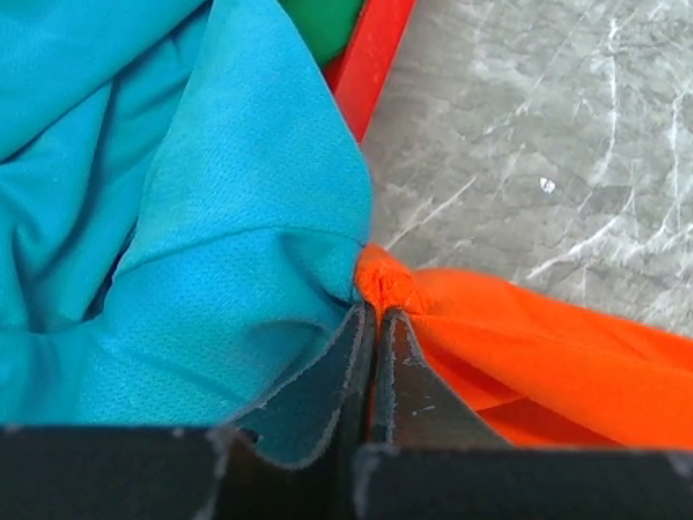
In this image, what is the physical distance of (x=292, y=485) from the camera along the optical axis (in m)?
0.044

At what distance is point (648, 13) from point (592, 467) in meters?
0.323

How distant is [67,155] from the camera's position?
0.213m

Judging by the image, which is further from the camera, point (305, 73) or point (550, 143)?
point (550, 143)

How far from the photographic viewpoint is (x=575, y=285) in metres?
0.269

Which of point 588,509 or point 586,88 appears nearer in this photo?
point 588,509

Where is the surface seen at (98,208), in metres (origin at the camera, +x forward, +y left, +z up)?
(0.223, 0.083, 0.017)

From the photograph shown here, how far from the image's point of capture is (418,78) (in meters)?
0.273

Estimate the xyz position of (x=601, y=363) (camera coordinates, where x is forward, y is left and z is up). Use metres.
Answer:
(0.218, -0.090, -0.037)

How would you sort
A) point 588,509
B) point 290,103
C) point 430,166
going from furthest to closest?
1. point 430,166
2. point 290,103
3. point 588,509

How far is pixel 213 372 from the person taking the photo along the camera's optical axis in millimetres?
161

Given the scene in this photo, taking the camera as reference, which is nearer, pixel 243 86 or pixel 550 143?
pixel 243 86

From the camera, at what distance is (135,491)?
0.109 feet

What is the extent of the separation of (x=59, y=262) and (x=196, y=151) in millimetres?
72

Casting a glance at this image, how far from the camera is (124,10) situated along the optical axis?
0.698 feet

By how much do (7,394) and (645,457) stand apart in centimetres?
18.4

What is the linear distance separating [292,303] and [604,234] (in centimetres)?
17.1

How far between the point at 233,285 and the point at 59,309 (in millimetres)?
81

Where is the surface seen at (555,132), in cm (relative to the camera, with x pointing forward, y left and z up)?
(27.8, -9.4, 5.8)

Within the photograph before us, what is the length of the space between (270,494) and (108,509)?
0.015m

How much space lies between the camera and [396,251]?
26.0cm

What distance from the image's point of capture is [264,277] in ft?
0.531

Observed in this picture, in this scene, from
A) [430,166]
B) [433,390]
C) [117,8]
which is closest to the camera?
[433,390]
